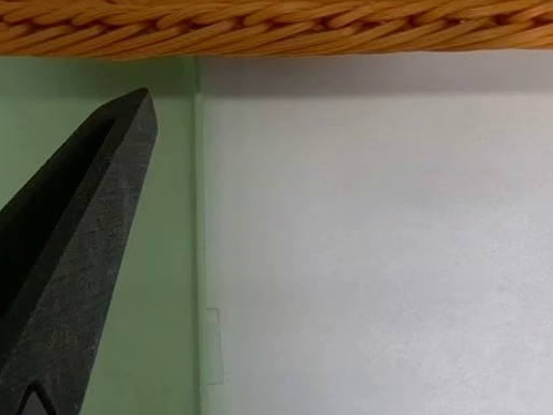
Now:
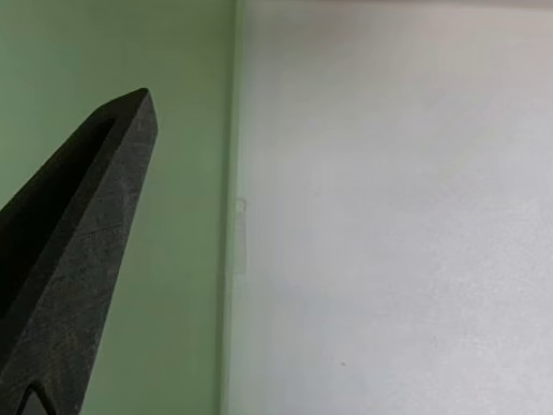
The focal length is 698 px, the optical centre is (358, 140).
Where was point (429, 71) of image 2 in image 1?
[400, 163]
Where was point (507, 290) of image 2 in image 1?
[493, 381]
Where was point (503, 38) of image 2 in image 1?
[474, 123]
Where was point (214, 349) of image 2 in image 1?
out of view
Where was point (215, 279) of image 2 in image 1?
[194, 392]
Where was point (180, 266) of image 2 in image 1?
[157, 381]
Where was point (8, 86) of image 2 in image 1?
out of view
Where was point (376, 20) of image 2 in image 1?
[343, 115]
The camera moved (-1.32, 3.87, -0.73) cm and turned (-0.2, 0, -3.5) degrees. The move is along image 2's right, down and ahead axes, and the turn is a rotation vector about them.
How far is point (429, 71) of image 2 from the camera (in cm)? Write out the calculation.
In image 1: (400, 163)
Lens distortion: small
Without the rotation = (400, 163) rotated by (0.2, 0, 3.5) degrees = (399, 163)
Parallax in y = 163 − 71 = 92 px
Pixels from centre = 163 − 140 = 23 px
Depth = (focal length × move down − pixels from centre × move ahead) / parallax = (698 × 3.87 − 23 × (-0.73)) / 92 = (2701.26 − (-16.79)) / 92 = 2718.05 / 92 = 29.5 cm
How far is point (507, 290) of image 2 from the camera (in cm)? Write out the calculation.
In image 1: (493, 381)
Lens distortion: small
Without the rotation = (493, 381) rotated by (0.2, 0, 3.5) degrees = (478, 386)
Parallax in y = 386 − 290 = 96 px
Pixels from centre = 386 − 140 = 246 px
Depth = (focal length × move down − pixels from centre × move ahead) / parallax = (698 × 3.87 − 246 × (-0.73)) / 96 = (2701.26 − (-179.58)) / 96 = 2880.84 / 96 = 30.0 cm
